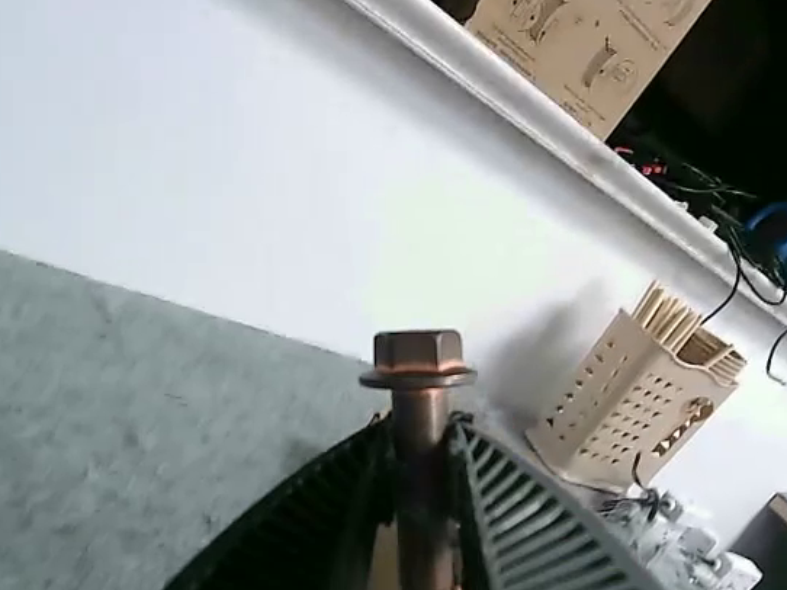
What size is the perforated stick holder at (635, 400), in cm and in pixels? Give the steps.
Physical size: about 15.6 cm
Edge pixels: (576, 480), (674, 354)
Size in pixels = sqrt((674 - 576)^2 + (480 - 354)^2) = 160 px
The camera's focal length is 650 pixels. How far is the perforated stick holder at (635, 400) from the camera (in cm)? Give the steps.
Depth = focal length * physical size / size in pixels = 650 * 15.6 / 160 = 63.4 cm
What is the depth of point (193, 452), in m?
0.347
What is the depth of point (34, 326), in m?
0.359
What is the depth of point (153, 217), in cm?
43.4
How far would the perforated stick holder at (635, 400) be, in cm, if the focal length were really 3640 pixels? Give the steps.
Depth = focal length * physical size / size in pixels = 3640 * 15.6 / 160 = 354.9 cm
